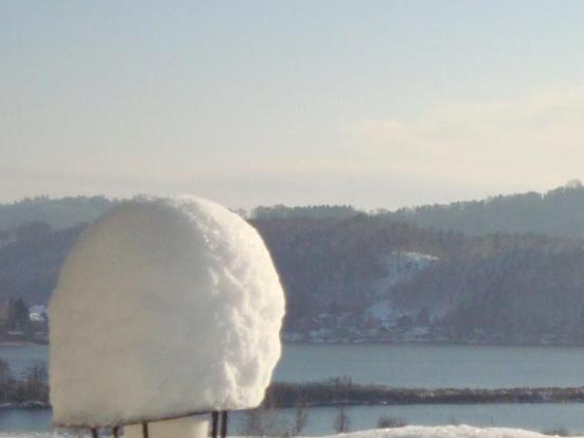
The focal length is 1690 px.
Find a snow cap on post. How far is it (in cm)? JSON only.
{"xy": [162, 314], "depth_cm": 287.9}
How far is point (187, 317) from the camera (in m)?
2.896
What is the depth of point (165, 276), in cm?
288.5
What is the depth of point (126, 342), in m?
2.892
